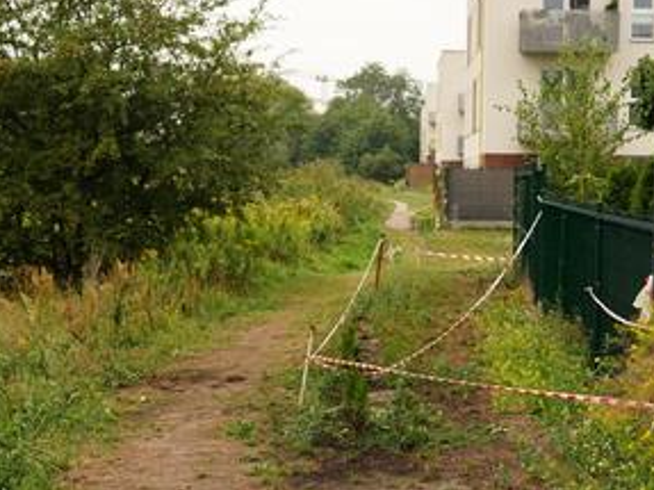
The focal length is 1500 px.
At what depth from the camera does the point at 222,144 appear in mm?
17346

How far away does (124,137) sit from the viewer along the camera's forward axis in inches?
670

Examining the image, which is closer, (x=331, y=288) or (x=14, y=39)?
(x=14, y=39)

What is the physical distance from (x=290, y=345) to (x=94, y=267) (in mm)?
3158

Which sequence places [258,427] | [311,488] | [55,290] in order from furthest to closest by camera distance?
[55,290] > [258,427] > [311,488]

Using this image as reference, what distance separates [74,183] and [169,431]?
22.8ft

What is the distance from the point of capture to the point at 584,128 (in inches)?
1070

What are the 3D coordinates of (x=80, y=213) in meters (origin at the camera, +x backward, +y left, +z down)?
(-16.91, 2.75, -0.36)

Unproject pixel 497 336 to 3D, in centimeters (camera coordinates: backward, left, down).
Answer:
(-1375, -158, 84)

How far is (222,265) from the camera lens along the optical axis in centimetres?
1958

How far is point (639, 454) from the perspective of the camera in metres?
7.74

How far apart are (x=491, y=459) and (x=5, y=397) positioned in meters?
2.87

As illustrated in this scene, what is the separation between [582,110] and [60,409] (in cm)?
1869

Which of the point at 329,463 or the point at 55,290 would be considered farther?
the point at 55,290

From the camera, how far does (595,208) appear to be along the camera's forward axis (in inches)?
493

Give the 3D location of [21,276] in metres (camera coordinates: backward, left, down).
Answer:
(-17.47, 3.53, 0.37)

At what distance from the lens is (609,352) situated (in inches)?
429

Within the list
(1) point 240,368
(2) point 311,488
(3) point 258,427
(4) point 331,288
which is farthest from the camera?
(4) point 331,288

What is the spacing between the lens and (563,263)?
14.4 metres

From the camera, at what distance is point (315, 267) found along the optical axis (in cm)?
2471

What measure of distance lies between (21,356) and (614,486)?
5.53m

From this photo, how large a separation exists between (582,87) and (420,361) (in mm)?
16046

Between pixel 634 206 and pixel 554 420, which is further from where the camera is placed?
pixel 634 206
